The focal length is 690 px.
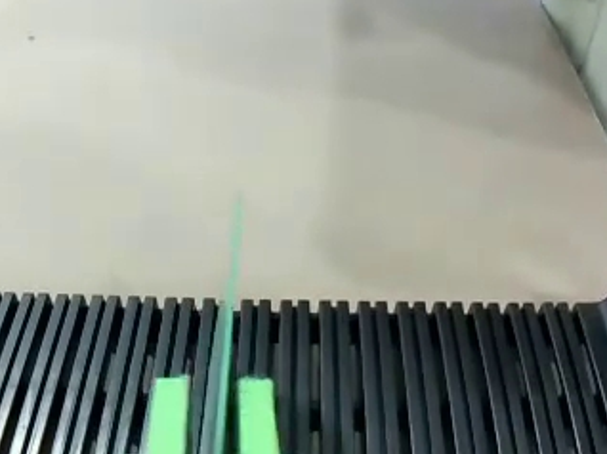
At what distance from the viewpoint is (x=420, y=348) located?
0.271 m

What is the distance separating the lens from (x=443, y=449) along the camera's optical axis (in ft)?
0.773

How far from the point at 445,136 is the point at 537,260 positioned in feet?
0.346

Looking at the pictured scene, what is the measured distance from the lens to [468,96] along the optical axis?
43.5cm

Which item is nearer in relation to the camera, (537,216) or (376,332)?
(376,332)

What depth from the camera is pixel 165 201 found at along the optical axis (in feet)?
1.171

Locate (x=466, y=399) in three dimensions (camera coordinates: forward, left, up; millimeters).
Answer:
(253, -64, -65)

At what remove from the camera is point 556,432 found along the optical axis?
24.2 centimetres

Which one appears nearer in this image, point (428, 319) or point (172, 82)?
point (428, 319)

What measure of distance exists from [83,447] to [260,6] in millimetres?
395

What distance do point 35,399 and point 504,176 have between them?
0.889 ft

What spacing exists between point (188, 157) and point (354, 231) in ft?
0.354

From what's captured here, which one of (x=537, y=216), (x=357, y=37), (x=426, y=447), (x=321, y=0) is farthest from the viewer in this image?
(x=321, y=0)

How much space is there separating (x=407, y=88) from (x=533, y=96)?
0.087 metres

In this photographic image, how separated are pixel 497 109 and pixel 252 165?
0.165 meters

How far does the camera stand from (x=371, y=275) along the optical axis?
321 millimetres

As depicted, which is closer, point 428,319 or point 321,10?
point 428,319

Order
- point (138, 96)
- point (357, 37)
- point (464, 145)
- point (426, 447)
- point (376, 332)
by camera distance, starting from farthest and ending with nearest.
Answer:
point (357, 37), point (138, 96), point (464, 145), point (376, 332), point (426, 447)

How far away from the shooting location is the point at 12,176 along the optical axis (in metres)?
0.372

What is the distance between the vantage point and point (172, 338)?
271 mm

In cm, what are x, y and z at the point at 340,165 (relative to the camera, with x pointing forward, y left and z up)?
(38.1, -2.1, 3.4)

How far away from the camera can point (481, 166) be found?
0.382 meters

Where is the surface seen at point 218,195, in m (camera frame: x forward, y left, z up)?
(0.361, 0.045, 0.017)
